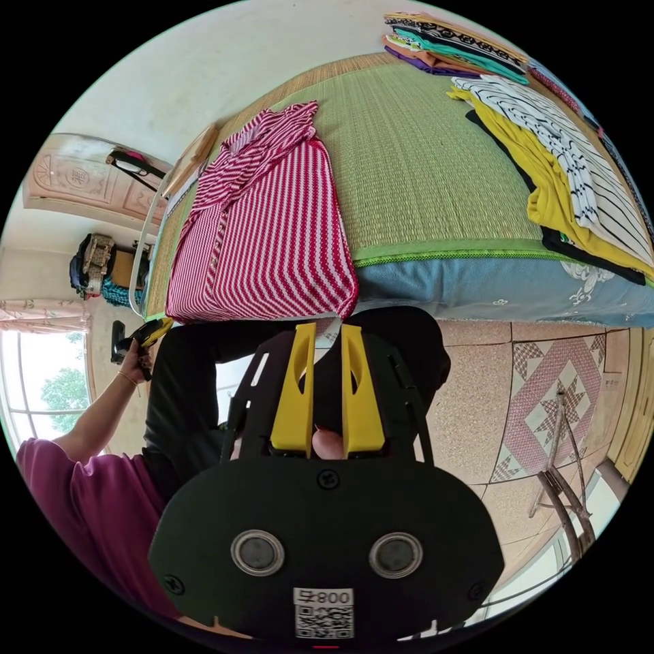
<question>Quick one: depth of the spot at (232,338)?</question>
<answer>25.9 in</answer>
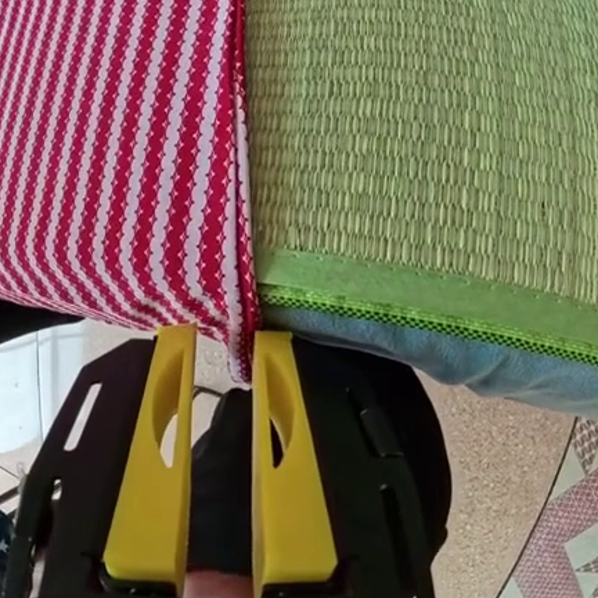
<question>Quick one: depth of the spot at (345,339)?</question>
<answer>7.0 in</answer>
